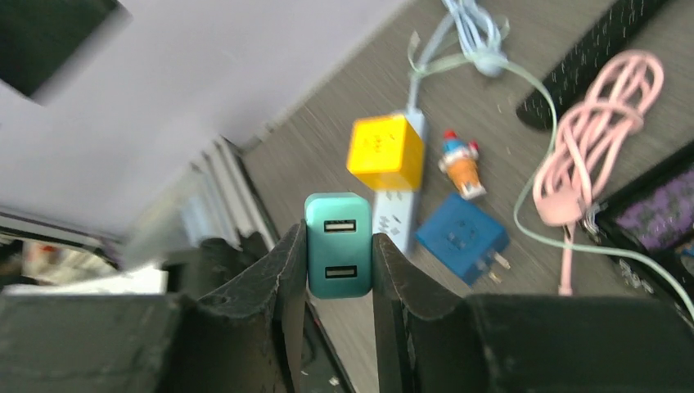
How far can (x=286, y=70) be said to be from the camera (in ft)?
1.975

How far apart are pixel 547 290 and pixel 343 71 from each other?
1.339 feet

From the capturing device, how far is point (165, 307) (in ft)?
0.114

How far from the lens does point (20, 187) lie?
52.3cm

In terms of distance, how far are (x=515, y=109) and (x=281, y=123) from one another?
0.349 metres

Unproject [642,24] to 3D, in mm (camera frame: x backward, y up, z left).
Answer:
(-342, 168, -286)

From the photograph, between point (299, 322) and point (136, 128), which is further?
point (136, 128)

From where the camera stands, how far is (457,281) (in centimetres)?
36.3

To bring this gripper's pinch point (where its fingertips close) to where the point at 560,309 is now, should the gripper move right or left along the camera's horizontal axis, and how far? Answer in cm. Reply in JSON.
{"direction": "right", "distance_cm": 2.3}

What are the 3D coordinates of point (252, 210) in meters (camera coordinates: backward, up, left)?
(-0.532, -0.020, 0.145)

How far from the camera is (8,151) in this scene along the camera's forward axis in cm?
48.4

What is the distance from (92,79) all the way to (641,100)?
64.4 cm

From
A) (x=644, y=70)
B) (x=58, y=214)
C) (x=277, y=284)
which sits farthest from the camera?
(x=58, y=214)

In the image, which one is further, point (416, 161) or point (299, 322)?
point (416, 161)

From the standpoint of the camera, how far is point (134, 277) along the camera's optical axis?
1.176 feet

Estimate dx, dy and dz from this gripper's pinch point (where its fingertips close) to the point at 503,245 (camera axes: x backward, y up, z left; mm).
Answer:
(-179, -27, -147)

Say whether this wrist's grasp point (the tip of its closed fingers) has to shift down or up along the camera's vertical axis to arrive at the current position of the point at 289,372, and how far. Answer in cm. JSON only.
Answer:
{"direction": "down", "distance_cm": 2.5}

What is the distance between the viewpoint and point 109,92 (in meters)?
0.493

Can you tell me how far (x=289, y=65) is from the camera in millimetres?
598

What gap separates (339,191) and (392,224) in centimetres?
11.0

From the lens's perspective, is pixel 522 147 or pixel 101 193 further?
pixel 101 193

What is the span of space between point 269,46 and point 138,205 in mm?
378

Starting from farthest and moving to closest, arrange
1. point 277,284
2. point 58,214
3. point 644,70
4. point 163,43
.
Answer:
point 58,214, point 163,43, point 644,70, point 277,284

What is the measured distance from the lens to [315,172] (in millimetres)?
503

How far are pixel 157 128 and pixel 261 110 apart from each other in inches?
6.76

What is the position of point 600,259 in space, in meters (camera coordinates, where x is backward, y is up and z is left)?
(-0.312, -0.056, -0.224)

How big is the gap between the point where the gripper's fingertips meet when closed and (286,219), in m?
0.360
